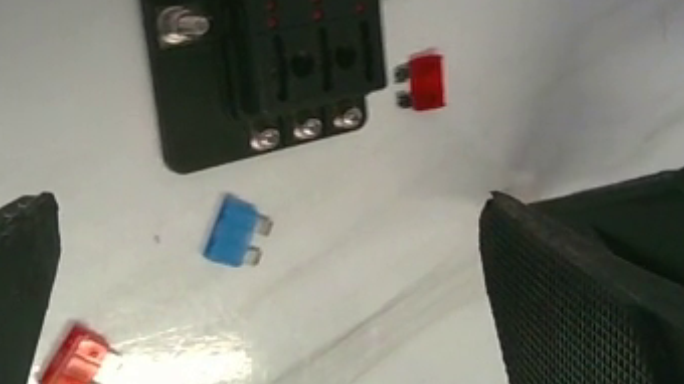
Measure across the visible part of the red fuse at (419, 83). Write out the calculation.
Physical span: about 2.0 cm
Opposite edges: (418, 53), (421, 111)
Span in pixels = sqrt((421 - 418)^2 + (111 - 53)^2) = 58 px
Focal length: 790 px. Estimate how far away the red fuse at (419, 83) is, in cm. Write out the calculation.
Depth = focal length * physical span / span in pixels = 790 * 2.0 / 58 = 27.2 cm
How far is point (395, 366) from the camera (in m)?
0.283
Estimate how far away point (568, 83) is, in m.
0.312
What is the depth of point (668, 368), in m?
0.085
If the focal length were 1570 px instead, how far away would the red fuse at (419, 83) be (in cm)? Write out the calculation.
Depth = focal length * physical span / span in pixels = 1570 * 2.0 / 58 = 54.1 cm
